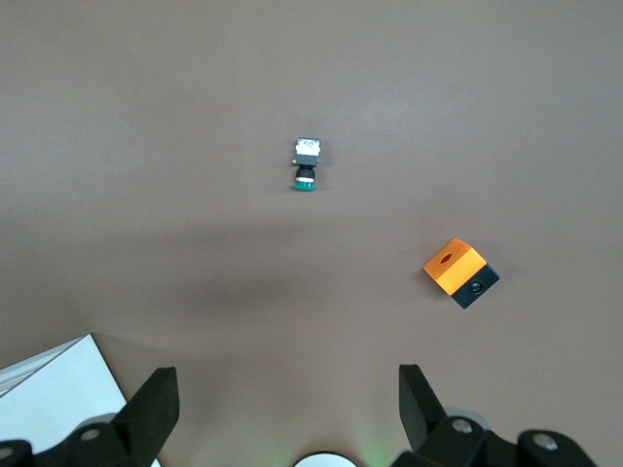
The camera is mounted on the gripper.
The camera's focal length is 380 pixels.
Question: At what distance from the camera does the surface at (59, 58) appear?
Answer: 57.4 centimeters.

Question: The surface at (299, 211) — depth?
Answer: 61.0 centimeters.

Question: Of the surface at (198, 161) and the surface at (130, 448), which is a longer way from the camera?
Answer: The surface at (198, 161).

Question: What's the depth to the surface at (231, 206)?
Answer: 61.2 centimeters.

